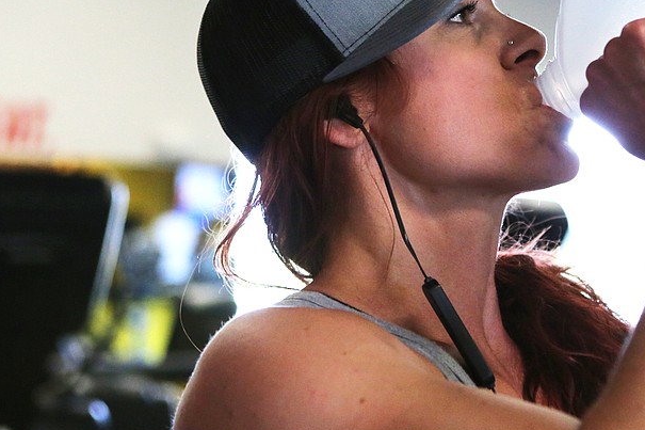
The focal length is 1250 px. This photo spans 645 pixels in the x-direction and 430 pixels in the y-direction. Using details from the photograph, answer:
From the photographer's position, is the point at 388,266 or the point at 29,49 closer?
the point at 388,266

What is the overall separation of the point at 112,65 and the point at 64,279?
2.71 meters

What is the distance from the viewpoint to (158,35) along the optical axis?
6.28m

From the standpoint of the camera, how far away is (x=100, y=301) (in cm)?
594

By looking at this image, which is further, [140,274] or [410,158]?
[140,274]

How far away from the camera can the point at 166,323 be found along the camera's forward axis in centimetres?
669

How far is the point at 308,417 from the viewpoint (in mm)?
904

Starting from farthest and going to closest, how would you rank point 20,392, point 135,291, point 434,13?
1. point 135,291
2. point 20,392
3. point 434,13

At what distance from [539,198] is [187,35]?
2.02 m

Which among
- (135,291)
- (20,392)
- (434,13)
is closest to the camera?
(434,13)

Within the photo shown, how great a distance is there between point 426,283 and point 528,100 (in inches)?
8.0

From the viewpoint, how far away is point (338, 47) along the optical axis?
113 centimetres

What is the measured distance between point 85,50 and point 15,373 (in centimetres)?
275

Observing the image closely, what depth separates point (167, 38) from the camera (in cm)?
629

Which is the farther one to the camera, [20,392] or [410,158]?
[20,392]

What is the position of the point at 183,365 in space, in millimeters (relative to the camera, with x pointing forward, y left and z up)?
(5249, 564, -614)

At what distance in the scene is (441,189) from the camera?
3.83ft

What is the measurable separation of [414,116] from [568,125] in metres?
0.14

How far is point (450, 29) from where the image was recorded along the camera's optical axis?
1.18 m

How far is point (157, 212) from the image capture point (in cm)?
664

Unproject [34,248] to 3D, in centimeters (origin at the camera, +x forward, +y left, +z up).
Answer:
(359, 80, -9)

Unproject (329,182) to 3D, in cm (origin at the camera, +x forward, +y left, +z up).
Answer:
(123, -1, 3)

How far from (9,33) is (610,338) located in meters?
5.12
